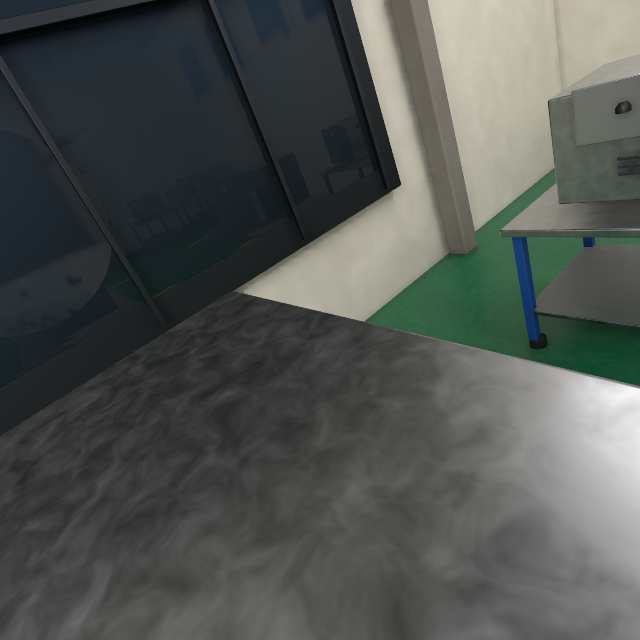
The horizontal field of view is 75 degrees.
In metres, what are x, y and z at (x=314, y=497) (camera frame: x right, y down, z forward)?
(-0.005, 0.177, 0.416)

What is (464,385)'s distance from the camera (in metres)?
0.474

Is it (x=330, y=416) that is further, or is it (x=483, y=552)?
(x=330, y=416)

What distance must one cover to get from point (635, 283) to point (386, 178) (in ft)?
5.290

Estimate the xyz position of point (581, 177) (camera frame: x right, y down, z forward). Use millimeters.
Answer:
(1102, -601, 1756)

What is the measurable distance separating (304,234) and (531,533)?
2.385 m

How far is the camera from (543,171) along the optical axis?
14.801 feet

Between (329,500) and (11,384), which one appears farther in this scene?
(11,384)

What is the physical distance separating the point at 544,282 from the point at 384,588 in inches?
114.61

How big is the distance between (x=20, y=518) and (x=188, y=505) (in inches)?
11.04

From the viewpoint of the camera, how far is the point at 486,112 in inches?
147.55

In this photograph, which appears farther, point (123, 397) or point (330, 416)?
point (123, 397)

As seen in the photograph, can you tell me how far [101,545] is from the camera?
466 millimetres

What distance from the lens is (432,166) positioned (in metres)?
3.325

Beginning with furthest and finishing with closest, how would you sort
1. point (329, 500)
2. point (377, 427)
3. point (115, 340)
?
point (115, 340) > point (377, 427) > point (329, 500)

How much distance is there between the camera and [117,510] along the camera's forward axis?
1.662ft

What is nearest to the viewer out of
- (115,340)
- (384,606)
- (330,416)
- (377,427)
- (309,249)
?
(384,606)

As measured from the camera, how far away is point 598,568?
280 millimetres

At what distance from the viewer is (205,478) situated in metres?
0.498

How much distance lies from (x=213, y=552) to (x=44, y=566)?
0.737 ft

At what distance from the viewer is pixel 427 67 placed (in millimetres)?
2926

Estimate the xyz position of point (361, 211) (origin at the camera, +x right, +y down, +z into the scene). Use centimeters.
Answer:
(30.3, -79.2, 304.2)

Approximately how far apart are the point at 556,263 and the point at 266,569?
315.7 cm
